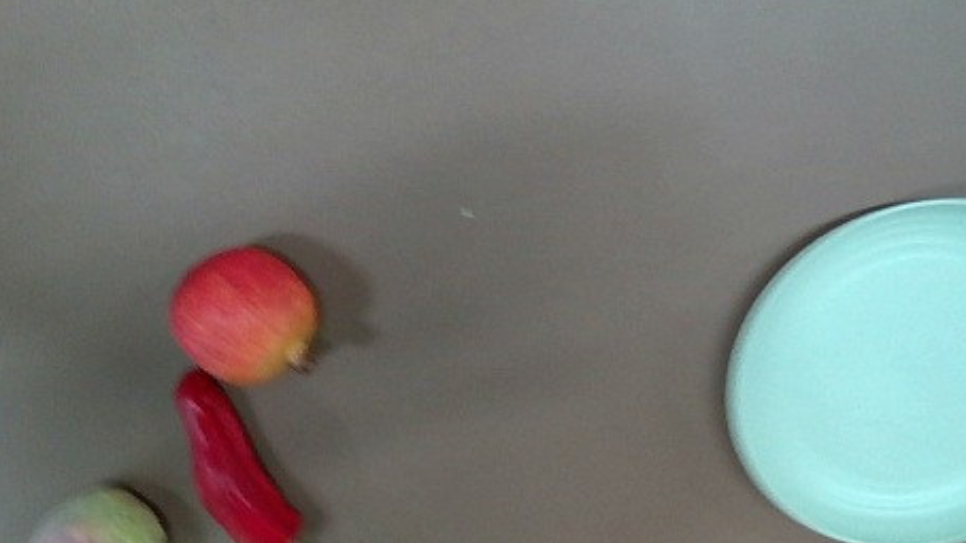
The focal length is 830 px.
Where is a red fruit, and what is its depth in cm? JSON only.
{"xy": [243, 309], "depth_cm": 46.2}
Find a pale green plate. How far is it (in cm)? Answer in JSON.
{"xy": [928, 369], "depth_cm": 49.8}
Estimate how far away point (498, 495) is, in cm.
56.1
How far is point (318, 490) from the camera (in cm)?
56.9
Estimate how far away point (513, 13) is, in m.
0.443
